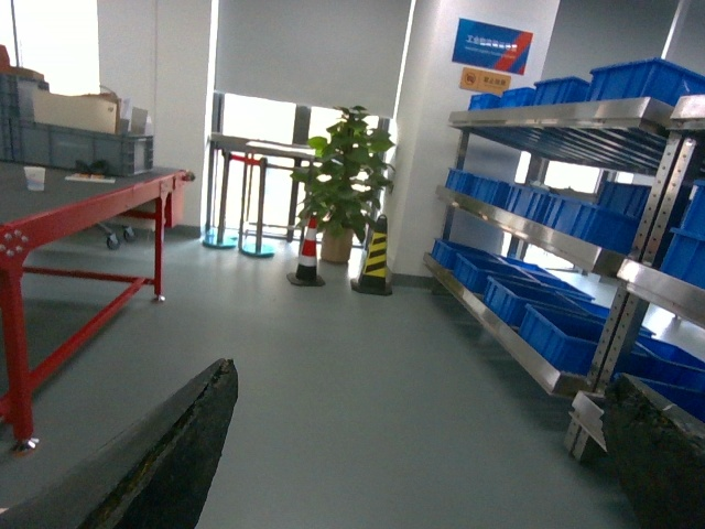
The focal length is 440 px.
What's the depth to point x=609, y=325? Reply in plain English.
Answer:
Its depth is about 1.76 m.
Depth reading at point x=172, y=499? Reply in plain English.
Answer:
0.08 m or so.
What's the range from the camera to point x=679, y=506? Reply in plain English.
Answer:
Roughly 0.07 m from the viewpoint.
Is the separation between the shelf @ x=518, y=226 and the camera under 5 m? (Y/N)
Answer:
Y
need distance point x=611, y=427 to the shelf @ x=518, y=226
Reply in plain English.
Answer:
Just about 2.32 m.
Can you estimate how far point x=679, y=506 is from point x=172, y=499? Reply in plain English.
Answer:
I get 0.09 m.
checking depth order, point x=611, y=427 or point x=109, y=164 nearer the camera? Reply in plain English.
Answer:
Point x=611, y=427.
